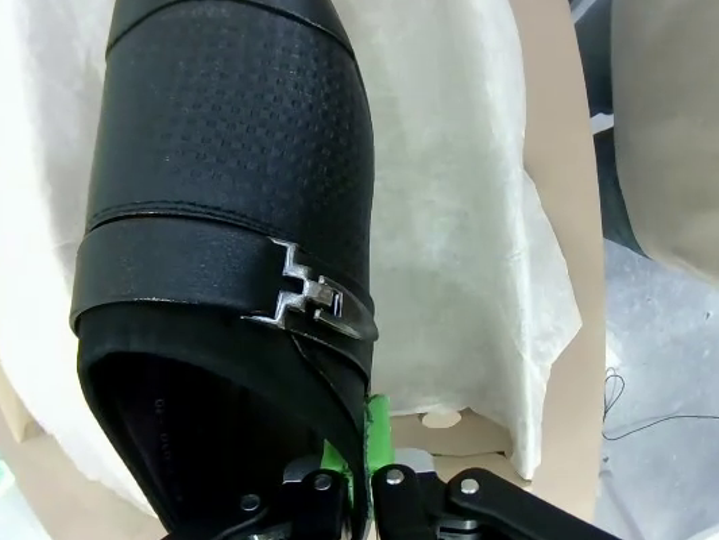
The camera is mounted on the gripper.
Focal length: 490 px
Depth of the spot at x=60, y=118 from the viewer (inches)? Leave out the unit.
7.6

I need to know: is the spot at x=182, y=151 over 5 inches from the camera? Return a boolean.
False

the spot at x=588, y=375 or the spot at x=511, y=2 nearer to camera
spot at x=511, y=2

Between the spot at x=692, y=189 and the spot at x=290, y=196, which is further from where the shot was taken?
spot at x=692, y=189

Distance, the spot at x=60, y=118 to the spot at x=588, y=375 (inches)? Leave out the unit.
14.8

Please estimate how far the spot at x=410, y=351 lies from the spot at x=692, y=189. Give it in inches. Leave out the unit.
10.7

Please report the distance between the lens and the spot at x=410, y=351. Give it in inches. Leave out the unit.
12.8

